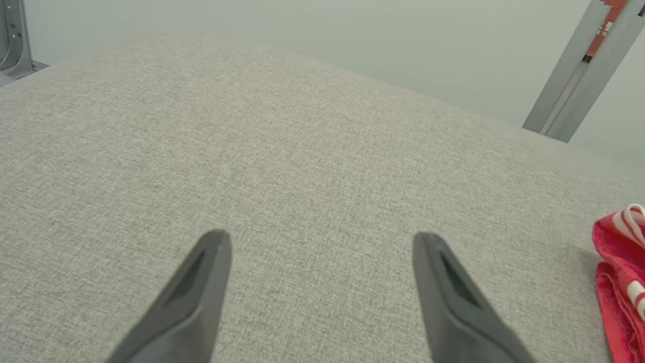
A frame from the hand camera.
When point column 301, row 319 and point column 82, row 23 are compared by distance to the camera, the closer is point column 301, row 319.
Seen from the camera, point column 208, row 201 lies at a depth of 25.5cm.
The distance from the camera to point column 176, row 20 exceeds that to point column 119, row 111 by 52.5cm.
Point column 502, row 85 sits 76.2cm from the camera.
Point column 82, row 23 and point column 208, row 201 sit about 82.0cm from each other.
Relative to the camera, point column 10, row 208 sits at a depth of 22.4cm.
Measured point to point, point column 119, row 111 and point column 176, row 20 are 59.2cm apart.
